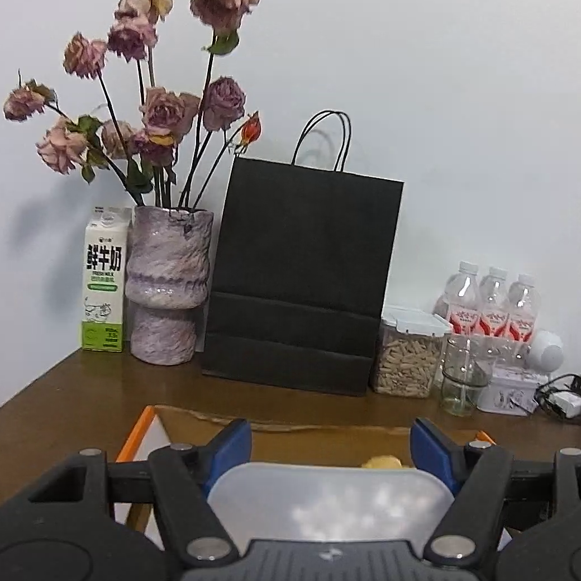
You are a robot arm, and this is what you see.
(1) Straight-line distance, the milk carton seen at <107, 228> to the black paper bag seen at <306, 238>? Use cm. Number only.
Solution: 32.2
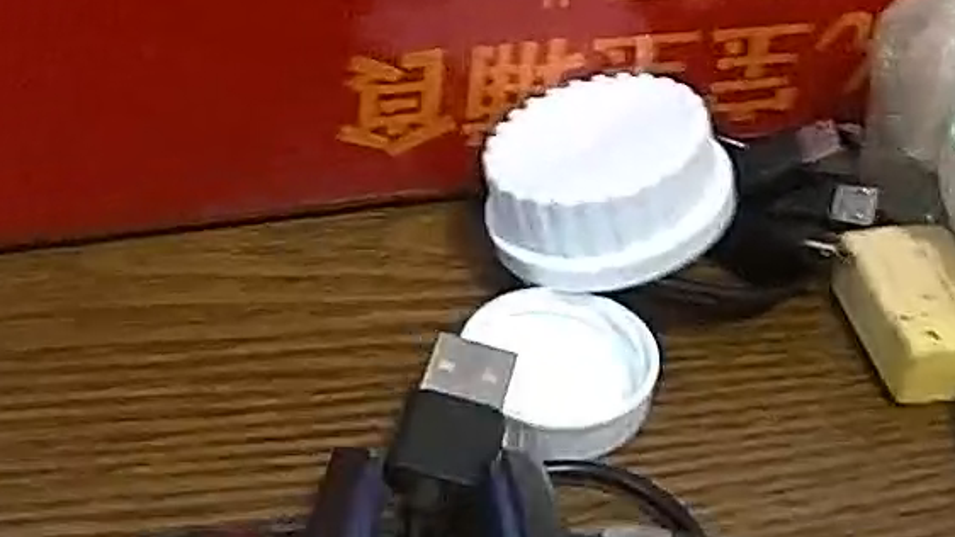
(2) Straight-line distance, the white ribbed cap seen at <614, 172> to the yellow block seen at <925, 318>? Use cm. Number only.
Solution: 5.7
